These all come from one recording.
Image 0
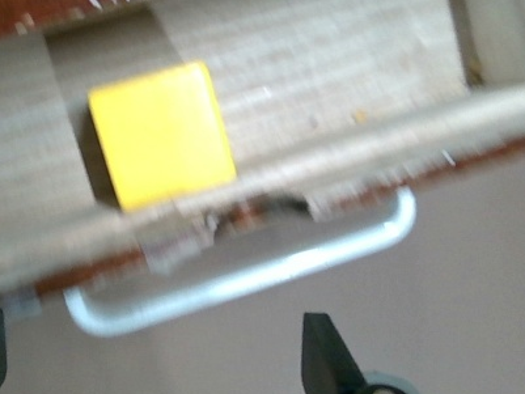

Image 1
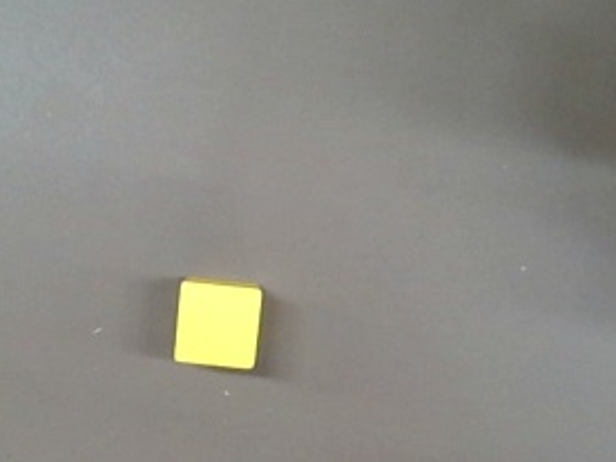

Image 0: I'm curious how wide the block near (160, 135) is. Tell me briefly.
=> roughly 2.0 inches
